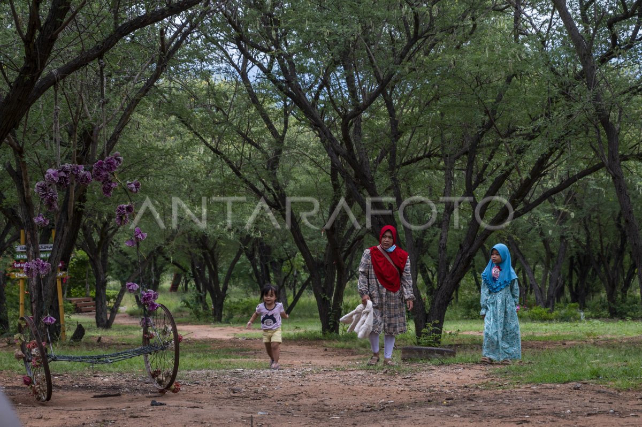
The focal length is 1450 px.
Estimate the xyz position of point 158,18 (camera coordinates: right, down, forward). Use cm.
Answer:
(-153, -183, 1359)

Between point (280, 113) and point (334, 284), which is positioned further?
point (334, 284)

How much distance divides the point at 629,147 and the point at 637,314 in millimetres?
33339

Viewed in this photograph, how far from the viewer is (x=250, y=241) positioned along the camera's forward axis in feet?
198

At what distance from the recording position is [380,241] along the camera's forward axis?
73.0 feet

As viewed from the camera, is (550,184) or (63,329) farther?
(550,184)

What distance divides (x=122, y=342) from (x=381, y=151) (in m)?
7.77

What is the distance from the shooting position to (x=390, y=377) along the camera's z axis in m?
18.0

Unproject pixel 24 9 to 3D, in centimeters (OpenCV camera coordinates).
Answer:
(-465, -319, 2266)

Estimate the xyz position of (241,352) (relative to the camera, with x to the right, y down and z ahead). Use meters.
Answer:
(-1.56, 2.75, 28.48)

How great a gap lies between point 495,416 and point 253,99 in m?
20.6

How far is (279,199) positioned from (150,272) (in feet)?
147

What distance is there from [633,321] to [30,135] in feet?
101

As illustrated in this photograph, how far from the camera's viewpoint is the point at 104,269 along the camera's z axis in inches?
2136

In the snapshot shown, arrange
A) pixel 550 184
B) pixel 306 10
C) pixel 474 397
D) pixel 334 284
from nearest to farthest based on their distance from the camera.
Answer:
pixel 474 397
pixel 306 10
pixel 334 284
pixel 550 184

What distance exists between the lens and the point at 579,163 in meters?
29.2

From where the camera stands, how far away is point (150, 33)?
22984 millimetres

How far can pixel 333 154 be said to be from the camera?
28.5 meters

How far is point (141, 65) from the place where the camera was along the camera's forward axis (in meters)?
22.9

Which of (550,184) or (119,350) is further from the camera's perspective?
(550,184)

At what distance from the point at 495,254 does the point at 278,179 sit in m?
16.2

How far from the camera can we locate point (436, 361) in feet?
70.5

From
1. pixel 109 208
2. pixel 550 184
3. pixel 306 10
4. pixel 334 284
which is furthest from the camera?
pixel 550 184
